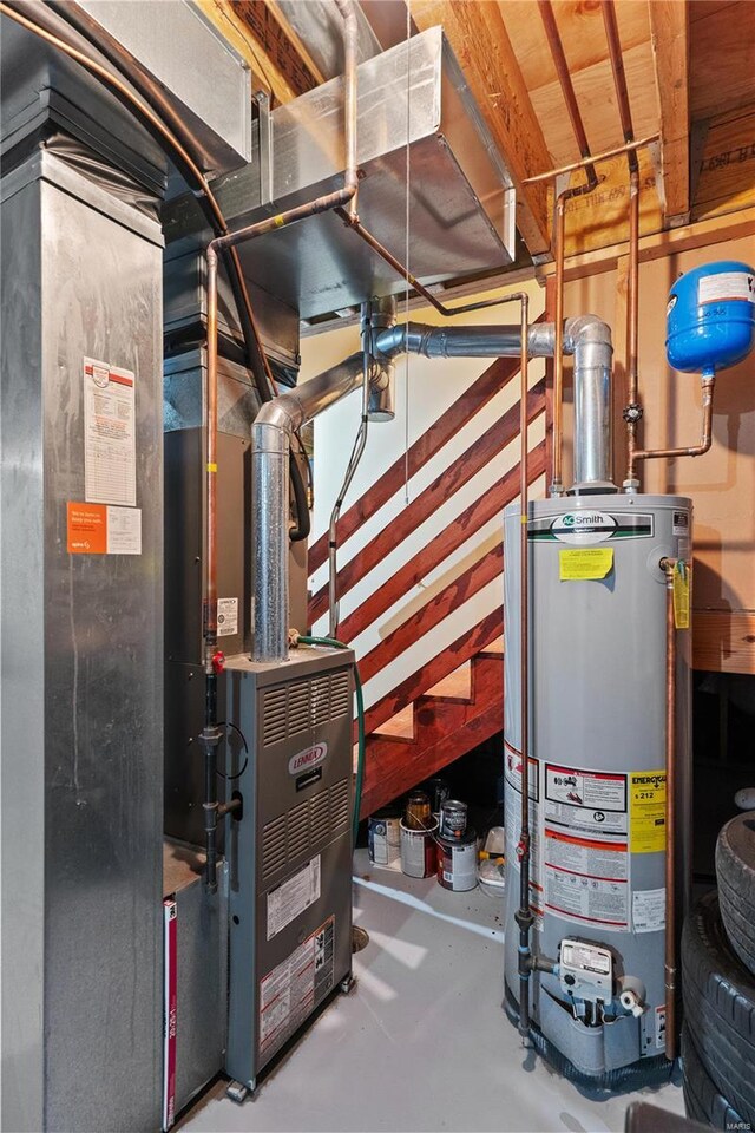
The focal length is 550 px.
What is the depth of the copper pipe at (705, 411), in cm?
175.5
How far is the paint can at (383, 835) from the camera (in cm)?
271.3
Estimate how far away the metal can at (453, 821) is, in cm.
250.8
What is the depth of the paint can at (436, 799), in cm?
280.1
